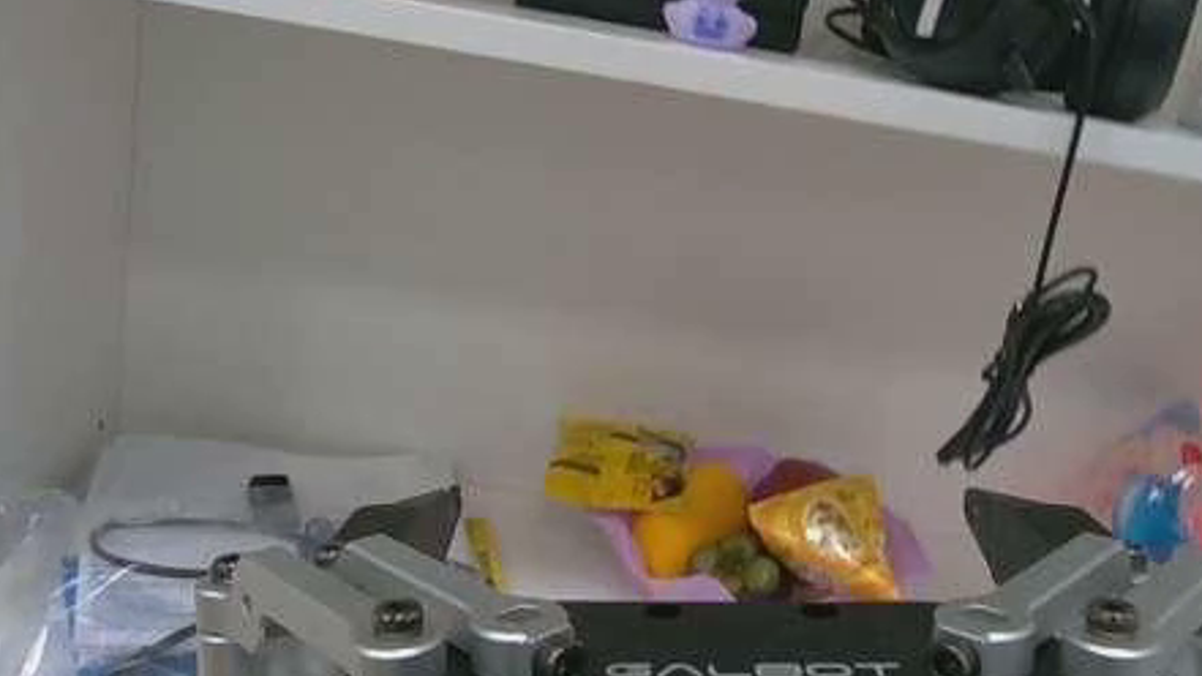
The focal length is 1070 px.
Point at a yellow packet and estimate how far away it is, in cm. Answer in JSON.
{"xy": [824, 530], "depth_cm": 62.3}
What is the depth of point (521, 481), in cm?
77.7
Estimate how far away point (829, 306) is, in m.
0.766
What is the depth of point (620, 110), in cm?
71.3
